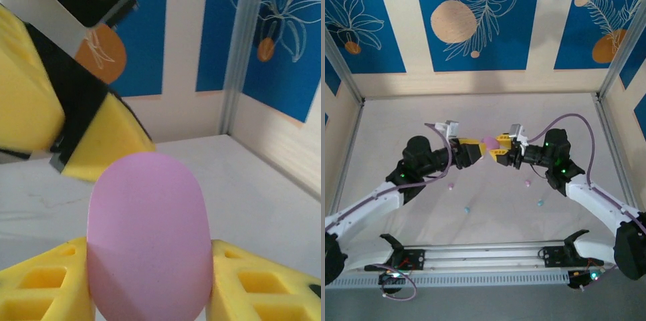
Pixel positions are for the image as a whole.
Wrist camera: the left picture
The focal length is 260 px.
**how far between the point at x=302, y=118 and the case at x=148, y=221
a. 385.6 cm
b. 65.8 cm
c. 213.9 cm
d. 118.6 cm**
b

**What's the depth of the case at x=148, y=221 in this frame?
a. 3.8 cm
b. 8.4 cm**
b

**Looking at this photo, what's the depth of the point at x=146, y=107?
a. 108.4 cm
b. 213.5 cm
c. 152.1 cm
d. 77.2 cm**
d

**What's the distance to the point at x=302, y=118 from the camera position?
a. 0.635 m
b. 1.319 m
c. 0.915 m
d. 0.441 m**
a

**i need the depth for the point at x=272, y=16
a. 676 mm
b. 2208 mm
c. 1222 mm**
a

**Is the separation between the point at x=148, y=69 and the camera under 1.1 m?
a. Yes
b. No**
a

